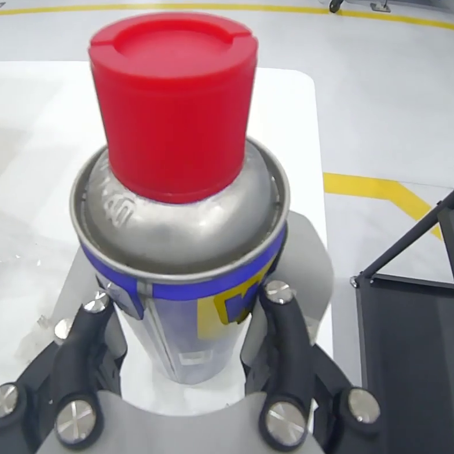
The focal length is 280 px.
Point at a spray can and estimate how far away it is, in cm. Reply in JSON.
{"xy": [180, 210], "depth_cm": 6.8}
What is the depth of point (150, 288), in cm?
7.4
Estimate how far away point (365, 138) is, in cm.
116.6
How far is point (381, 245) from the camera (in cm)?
93.0
